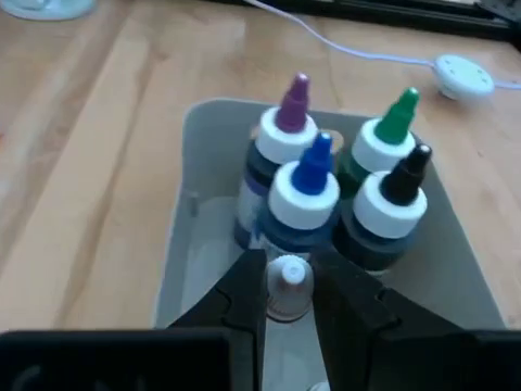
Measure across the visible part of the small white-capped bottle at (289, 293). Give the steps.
True size: about 1.9 cm
Opposite edges: (289, 254), (289, 322)
Size in the image = 322 - 254 = 68 px
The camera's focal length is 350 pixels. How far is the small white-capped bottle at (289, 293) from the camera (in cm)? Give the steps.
Depth = focal length * true size / size in the image = 350 * 1.9 / 68 = 9.8 cm
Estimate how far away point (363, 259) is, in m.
0.157
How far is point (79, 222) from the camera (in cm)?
23.1
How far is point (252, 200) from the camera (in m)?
0.188
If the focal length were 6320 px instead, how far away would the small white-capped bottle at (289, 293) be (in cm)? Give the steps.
Depth = focal length * true size / size in the image = 6320 * 1.9 / 68 = 176.6 cm
